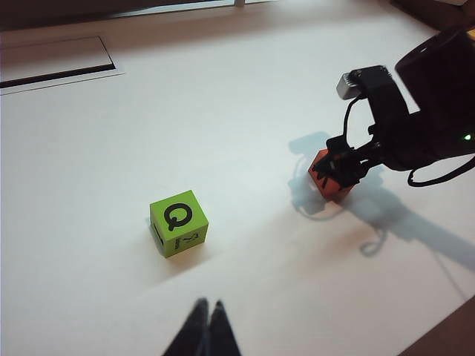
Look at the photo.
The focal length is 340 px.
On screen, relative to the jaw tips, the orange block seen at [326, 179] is higher.
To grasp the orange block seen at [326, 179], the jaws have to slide right.
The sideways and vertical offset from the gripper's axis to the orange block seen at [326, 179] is 123 mm to the right and 152 mm down.
